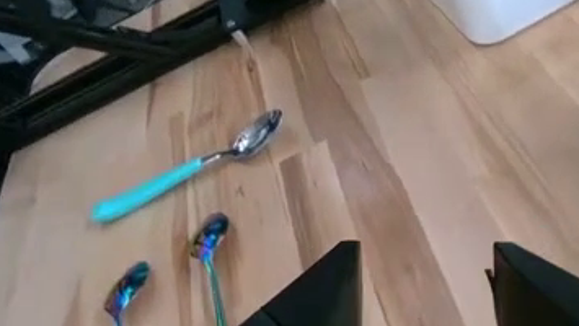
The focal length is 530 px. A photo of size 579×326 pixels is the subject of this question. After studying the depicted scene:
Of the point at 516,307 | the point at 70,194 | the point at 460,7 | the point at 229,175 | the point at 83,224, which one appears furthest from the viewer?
the point at 70,194

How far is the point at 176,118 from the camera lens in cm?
56.7

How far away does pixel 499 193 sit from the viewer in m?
0.331

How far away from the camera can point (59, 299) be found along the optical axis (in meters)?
0.474

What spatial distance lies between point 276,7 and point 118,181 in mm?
244

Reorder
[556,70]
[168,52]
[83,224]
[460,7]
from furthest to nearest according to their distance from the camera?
[168,52]
[83,224]
[460,7]
[556,70]

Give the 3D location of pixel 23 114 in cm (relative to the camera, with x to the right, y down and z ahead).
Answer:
(-30.8, -5.7, 68.6)

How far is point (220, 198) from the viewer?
18.08 inches

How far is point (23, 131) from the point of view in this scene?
0.669m

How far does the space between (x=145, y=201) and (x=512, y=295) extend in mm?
440

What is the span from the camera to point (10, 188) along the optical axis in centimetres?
63.1

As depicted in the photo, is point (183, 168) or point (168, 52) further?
point (168, 52)

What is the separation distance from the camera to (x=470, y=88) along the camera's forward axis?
400 millimetres

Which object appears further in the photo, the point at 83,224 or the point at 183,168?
the point at 83,224

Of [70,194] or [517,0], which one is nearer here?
[517,0]

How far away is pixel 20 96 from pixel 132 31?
0.190m

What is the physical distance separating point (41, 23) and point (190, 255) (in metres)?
0.307

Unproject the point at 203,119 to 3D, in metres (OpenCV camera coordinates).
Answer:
(-0.082, -0.042, 0.543)

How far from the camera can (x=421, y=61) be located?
0.446 meters

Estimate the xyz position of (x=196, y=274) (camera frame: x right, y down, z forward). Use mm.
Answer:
(-68, 85, 417)

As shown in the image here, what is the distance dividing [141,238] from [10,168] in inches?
10.59

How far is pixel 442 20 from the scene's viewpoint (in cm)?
46.7

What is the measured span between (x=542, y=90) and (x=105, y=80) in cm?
48.8
